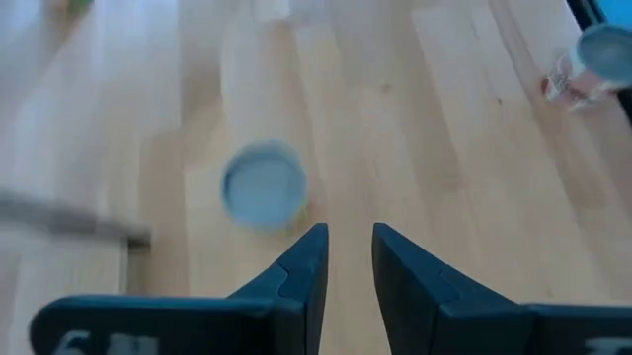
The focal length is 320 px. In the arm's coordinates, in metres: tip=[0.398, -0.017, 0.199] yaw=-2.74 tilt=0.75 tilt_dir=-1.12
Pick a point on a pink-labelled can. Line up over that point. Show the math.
Pink-labelled can: pixel (591, 72)
Spot straight below the gripper: (340, 285)
Gap right in the image ≈ 0.232 m
Gap up in the image ≈ 0.178 m
Image right, in the arm's axes = (cos(yaw), sin(yaw)) = (cos(-2.74), sin(-2.74)) = (-0.920, -0.391)
Image up, in the arm's axes = (-sin(yaw), cos(yaw)) = (0.391, -0.920)
Move = gap right * image right + gap up * image up = 0.232 * (-0.920, -0.391) + 0.178 * (0.391, -0.920) = (-0.144, -0.254) m
New position = tip + move = (0.398, -0.017) + (-0.144, -0.254) = (0.254, -0.271) m
Length of the move = sqrt((-0.144)^2 + (-0.254)^2) = 0.292 m
Lined up before the move (within 0.02 m)? 0.292 >= 0.02, so no
